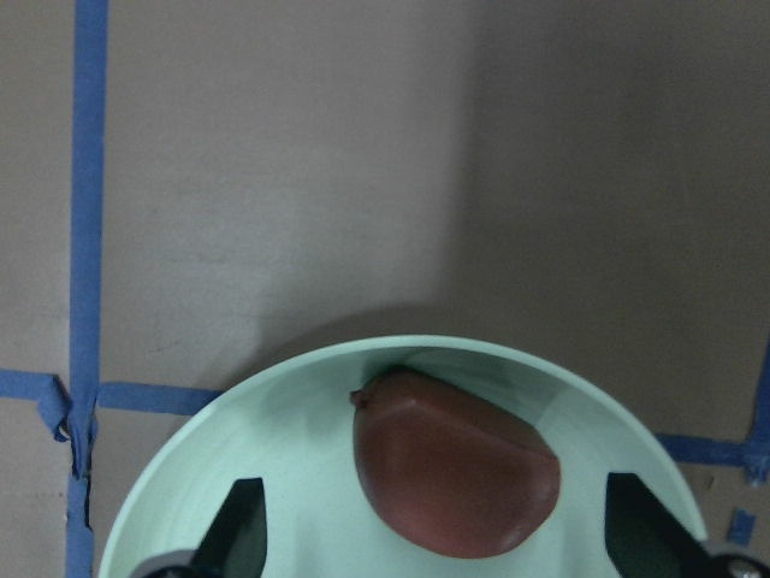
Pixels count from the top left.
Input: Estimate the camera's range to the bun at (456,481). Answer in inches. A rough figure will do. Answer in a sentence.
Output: The bun at (456,481) is at a depth of 6 inches.
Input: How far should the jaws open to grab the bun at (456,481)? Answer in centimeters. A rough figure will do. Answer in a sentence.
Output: The bun at (456,481) has a width of 6 centimeters.
